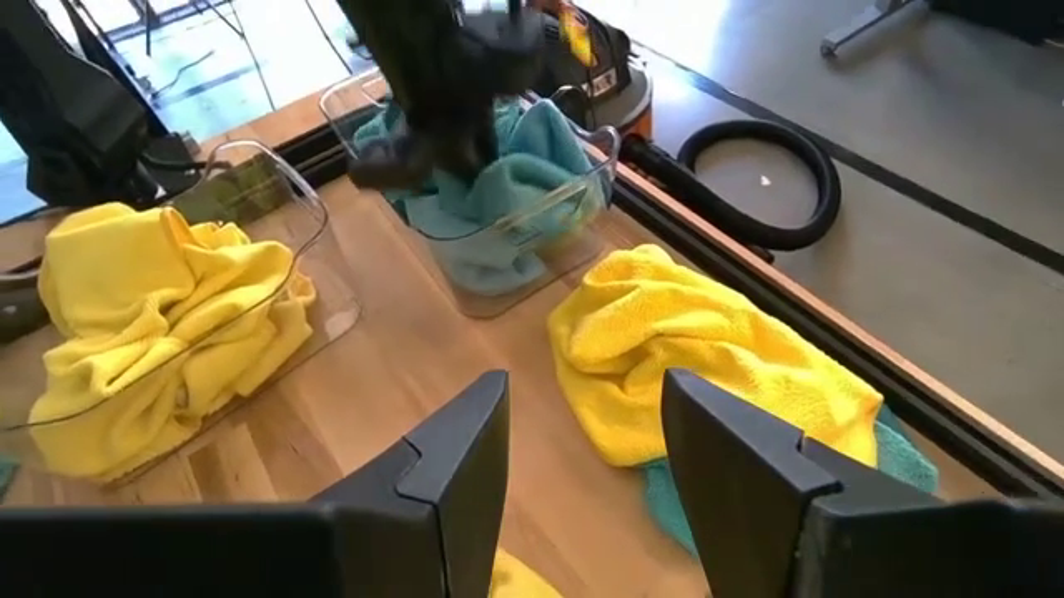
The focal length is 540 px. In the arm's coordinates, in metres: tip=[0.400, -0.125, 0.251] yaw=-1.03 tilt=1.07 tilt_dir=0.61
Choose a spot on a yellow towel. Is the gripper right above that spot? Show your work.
Yellow towel: at (150, 284)
Spot straight below the gripper: below the picture
Offset right in the picture ≈ -0.313 m
Offset up in the picture ≈ 0.198 m
Picture right, in the arm's axes = (cos(yaw), sin(yaw)) = (cos(-1.03), sin(-1.03)) = (0.515, -0.857)
Picture up, in the arm's axes = (-sin(yaw), cos(yaw)) = (0.857, 0.515)
Move = offset right × picture right + offset up × picture up = -0.313 × (0.515, -0.857) + 0.198 × (0.857, 0.515) = (0.008, 0.370) m
New position = tip + move = (0.400, -0.125) + (0.008, 0.370) = (0.408, 0.245) m
Distance to move = √(0.008² + 0.370²) = 0.370 m
Lined up (within 0.02 m)? 0.370 ≥ 0.02, so no
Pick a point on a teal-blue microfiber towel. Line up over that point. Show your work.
Teal-blue microfiber towel: at (489, 263)
Spot straight below the gripper: below the picture
Offset right in the picture ≈ -0.074 m
Offset up in the picture ≈ 0.226 m
Picture right, in the arm's axes = (cos(yaw), sin(yaw)) = (cos(-1.03), sin(-1.03)) = (0.515, -0.857)
Picture up, in the arm's axes = (-sin(yaw), cos(yaw)) = (0.857, 0.515)
Move = offset right × picture right + offset up × picture up = -0.074 × (0.515, -0.857) + 0.226 × (0.857, 0.515) = (0.156, 0.180) m
New position = tip + move = (0.400, -0.125) + (0.156, 0.180) = (0.556, 0.055) m
Distance to move = √(0.156² + 0.180²) = 0.238 m
Lined up before the move (within 0.02 m)? 0.238 ≥ 0.02, so no
